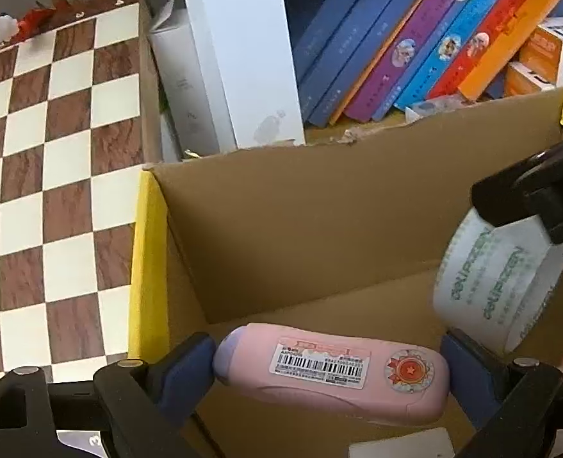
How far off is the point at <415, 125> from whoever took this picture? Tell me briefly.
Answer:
Around 229 millimeters.
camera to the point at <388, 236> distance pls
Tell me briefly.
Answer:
Close to 273 millimeters.
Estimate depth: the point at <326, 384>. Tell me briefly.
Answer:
It's roughly 131 millimeters from the lens.
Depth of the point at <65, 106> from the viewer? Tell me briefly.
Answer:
Its depth is about 260 millimeters.
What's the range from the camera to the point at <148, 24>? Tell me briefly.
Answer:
Approximately 302 millimeters.
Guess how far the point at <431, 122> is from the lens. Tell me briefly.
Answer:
Looks like 230 millimeters.
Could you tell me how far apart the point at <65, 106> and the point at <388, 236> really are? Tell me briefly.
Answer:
Roughly 208 millimeters in a straight line.
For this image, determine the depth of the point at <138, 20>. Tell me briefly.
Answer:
281 millimeters.
